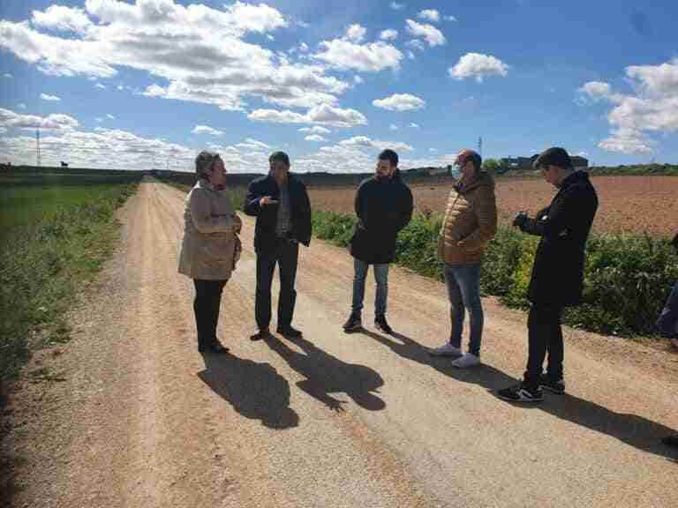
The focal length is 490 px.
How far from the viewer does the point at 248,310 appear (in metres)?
7.05

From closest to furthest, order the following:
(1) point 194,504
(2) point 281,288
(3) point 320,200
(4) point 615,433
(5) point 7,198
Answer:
1. (1) point 194,504
2. (4) point 615,433
3. (5) point 7,198
4. (2) point 281,288
5. (3) point 320,200

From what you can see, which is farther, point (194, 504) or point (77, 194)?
point (77, 194)

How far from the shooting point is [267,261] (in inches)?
228

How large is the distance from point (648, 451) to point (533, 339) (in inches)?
44.7

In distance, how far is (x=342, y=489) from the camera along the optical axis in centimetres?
300

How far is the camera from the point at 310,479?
10.1 ft

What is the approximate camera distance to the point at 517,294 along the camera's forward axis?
7766mm

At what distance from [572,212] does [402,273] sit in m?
6.37

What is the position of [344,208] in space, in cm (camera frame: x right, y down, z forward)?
(33, -264, 2848)

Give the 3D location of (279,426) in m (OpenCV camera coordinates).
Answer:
(-0.46, 1.32, 3.75)

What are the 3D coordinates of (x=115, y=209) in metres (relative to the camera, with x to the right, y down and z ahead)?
(-13.27, -2.64, 29.03)

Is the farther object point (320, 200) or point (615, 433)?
point (320, 200)

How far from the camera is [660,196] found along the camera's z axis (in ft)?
108

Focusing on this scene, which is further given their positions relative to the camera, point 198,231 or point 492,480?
point 198,231

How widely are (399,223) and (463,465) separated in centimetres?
328

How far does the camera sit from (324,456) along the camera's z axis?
3.36 meters

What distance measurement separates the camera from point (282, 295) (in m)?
6.01

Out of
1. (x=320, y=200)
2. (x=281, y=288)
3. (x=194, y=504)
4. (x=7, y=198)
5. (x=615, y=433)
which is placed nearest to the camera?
(x=194, y=504)

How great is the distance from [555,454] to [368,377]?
181cm

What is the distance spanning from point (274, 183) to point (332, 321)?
2.07 meters

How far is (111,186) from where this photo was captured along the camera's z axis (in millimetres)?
68312

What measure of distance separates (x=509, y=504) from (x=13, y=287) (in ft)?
23.8
